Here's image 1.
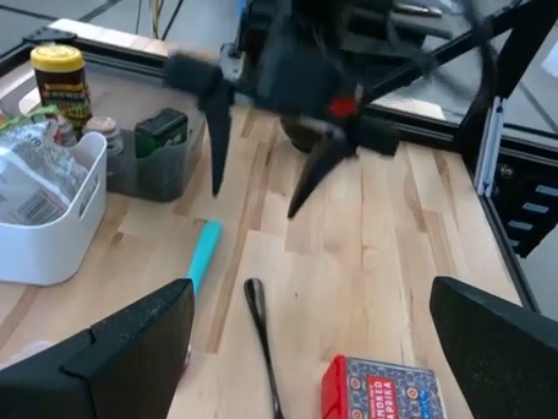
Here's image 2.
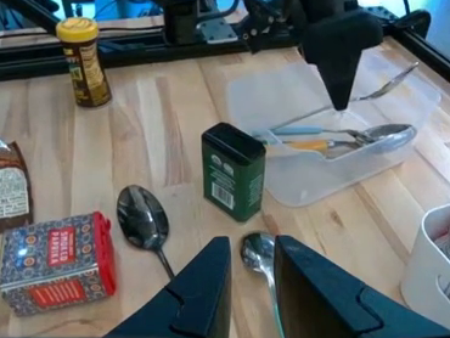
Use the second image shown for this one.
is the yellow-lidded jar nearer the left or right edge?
Left.
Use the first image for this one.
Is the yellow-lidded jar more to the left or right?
Left.
